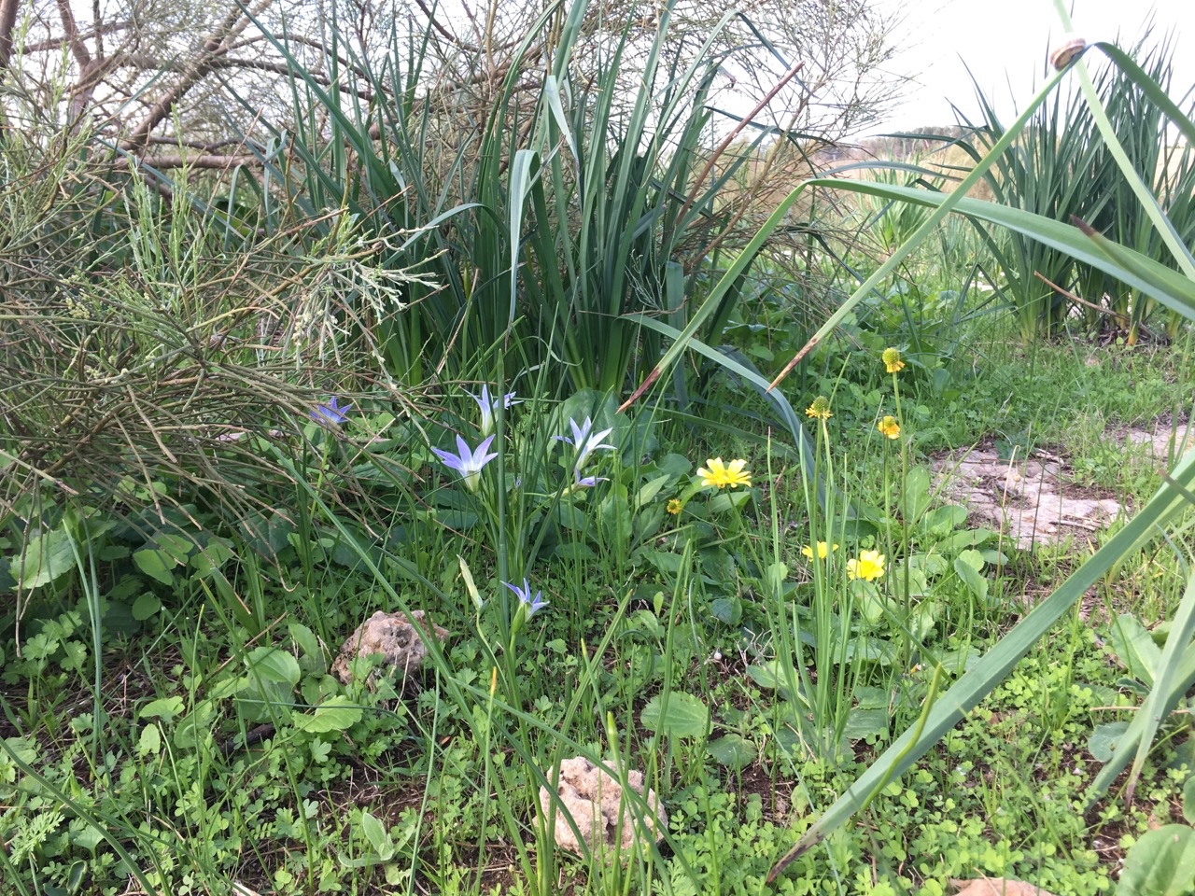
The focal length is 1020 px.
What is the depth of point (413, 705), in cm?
64.1
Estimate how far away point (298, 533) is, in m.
0.718
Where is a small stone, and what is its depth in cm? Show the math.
Position in the image: (597, 807)
Edges: (539, 790), (665, 828)
Size in pixels = √((665 - 539)² + (828 - 790)²) = 132 px
True size ≈ 7.0 cm
Depth = focal length · true size / size in pixels = 1020 · 7.0 / 132 = 54.1 cm
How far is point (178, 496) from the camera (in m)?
0.727
